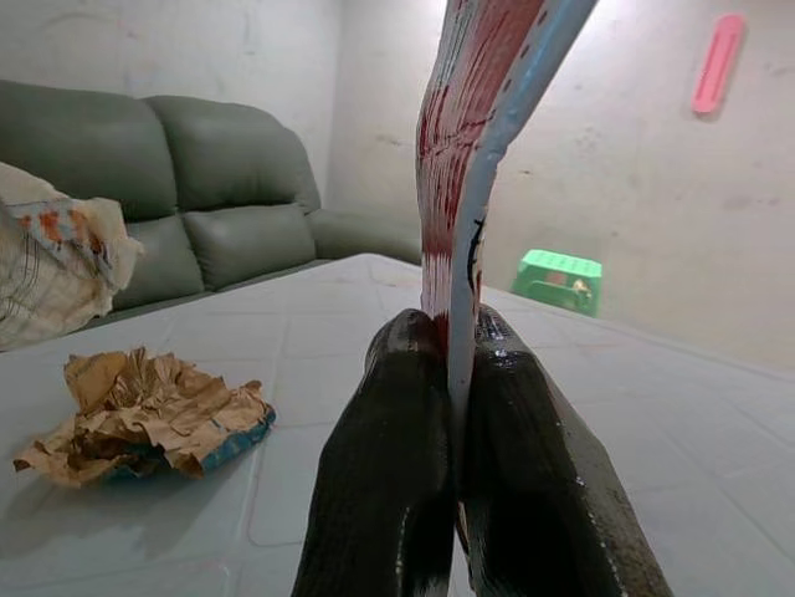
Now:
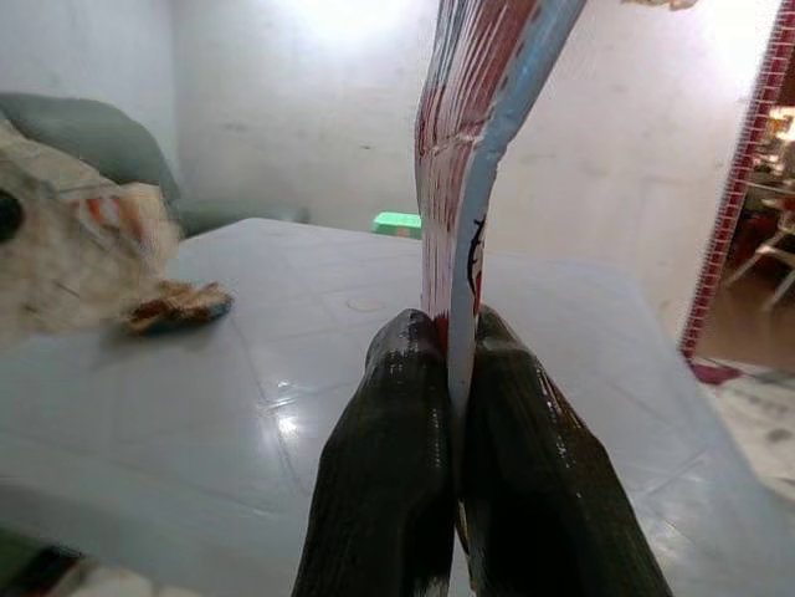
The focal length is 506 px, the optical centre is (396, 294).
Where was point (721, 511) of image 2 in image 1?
out of view
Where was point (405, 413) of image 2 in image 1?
on the gripper
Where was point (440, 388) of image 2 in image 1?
on the gripper
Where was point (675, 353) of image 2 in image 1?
out of view
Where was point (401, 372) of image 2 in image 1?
on the gripper
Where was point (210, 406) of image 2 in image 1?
out of view
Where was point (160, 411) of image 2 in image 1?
out of view
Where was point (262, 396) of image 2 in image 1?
out of view
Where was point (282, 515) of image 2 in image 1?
out of view
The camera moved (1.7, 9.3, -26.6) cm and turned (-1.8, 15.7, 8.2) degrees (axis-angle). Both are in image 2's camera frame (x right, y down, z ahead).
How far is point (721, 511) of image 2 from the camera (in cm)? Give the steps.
Match in image 1: out of view, so can't triangulate
Estimated depth: about 33.2 cm
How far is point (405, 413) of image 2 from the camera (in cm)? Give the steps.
Match in image 1: it moves with the camera, so can't triangulate
Estimated depth: about 6.2 cm
